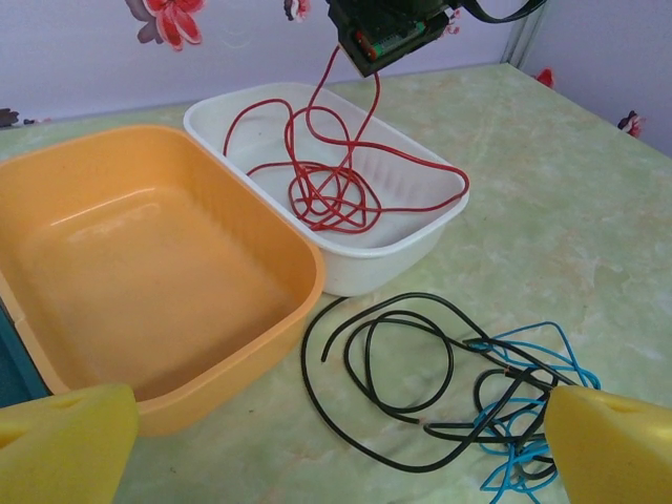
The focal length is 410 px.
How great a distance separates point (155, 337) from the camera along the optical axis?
28.2 cm

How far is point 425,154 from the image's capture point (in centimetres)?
37.1

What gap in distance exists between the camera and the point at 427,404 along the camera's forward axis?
0.895 ft

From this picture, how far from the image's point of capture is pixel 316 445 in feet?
0.82

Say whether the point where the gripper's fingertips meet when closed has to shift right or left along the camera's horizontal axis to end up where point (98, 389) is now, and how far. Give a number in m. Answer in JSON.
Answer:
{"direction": "left", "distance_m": 0.050}

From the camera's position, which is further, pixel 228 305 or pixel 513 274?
pixel 513 274

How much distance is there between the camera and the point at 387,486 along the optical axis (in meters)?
0.24

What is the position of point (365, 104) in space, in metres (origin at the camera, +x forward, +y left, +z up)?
(0.560, -0.041, 0.200)

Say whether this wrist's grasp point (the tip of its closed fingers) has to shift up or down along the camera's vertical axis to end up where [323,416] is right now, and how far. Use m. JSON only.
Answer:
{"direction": "down", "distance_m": 0.074}

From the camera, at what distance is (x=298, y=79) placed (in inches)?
23.75

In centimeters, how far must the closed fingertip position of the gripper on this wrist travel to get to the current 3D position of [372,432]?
18.5

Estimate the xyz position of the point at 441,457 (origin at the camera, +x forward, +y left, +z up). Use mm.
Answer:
(253, -65, -127)

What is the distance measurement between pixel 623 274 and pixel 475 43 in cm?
50.8

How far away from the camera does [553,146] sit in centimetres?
53.8

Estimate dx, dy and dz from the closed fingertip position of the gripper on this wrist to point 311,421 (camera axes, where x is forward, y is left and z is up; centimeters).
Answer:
(16.4, 1.7, -7.7)

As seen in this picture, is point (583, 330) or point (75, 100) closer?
point (583, 330)

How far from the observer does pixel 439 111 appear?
568 mm

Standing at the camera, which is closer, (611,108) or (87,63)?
(87,63)

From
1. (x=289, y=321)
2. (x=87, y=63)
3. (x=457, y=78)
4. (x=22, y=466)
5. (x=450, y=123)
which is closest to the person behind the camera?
(x=22, y=466)

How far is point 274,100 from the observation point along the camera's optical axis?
0.43 metres

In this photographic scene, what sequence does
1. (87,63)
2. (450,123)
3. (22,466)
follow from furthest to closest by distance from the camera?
1. (450,123)
2. (87,63)
3. (22,466)

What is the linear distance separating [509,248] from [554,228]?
0.226ft

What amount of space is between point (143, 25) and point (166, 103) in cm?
9.3

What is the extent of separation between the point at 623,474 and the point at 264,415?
8.67 inches

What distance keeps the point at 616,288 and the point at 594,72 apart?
473 mm

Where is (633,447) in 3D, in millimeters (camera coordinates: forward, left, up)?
(68, -49, -33)

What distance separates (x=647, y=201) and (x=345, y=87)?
15.96 inches
